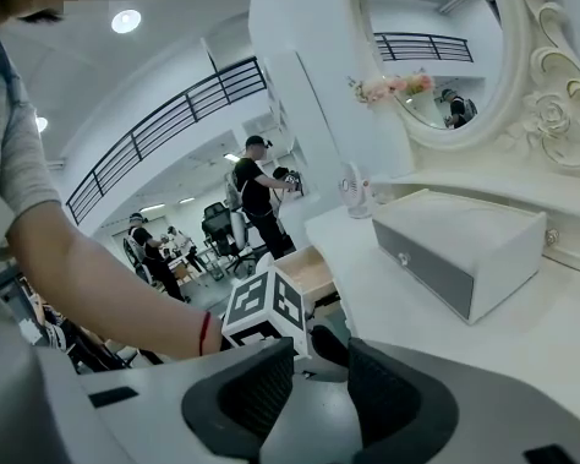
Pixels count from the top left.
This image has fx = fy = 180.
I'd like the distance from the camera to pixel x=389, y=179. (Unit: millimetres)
524
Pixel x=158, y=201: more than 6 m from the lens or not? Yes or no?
No.
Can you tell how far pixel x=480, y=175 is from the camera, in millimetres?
245
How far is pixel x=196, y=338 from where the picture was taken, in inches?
6.8
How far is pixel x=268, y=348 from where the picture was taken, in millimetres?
88
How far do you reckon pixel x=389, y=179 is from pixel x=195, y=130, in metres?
3.939
